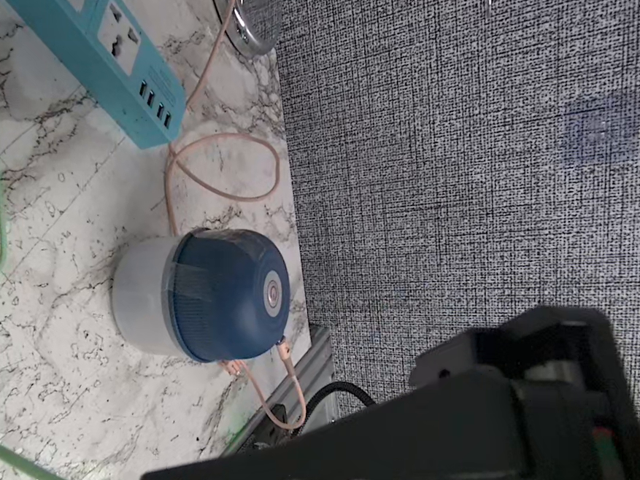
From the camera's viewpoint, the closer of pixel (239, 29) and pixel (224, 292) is pixel (224, 292).
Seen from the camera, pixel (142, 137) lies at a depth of 36.7 cm.
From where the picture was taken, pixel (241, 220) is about 55.1 cm away.
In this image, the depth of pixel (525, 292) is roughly 71.9 cm.
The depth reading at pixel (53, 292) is 28.4 cm.
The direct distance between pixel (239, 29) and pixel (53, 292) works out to 35.8 cm.
